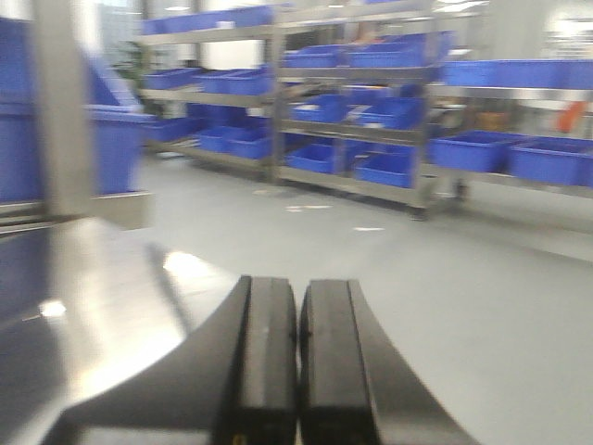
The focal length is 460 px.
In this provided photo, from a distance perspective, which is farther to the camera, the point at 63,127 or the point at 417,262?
the point at 417,262

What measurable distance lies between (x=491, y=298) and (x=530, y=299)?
15.5 cm

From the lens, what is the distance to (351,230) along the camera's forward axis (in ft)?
8.780

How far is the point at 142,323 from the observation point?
436 mm

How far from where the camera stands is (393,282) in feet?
6.781

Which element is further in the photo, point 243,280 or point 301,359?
point 243,280

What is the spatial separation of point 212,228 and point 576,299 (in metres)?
1.847

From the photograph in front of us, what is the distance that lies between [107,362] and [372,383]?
0.356 m

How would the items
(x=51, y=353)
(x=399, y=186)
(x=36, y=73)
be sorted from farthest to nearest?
(x=399, y=186), (x=36, y=73), (x=51, y=353)

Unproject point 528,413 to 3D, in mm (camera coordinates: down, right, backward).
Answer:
(600, 686, -1307)

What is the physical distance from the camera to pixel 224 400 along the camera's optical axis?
7.0 cm

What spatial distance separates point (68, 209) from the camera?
0.713 meters

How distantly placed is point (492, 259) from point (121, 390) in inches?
97.32

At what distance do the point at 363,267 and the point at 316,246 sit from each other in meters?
0.343

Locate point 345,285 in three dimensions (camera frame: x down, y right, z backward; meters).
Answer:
(0.020, 0.014, -0.110)

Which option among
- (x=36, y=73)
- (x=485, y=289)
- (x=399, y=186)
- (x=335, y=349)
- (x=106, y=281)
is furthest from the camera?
(x=399, y=186)

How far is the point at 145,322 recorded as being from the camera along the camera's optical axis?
43.8 centimetres

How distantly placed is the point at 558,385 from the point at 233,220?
1919 mm

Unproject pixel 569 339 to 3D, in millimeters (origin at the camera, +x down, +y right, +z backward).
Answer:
(490, 1006, -1643)

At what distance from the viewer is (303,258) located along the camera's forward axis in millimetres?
2323

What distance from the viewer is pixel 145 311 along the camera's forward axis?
45.6cm

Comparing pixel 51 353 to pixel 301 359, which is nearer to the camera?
pixel 301 359

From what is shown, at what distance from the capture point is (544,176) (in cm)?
229.0
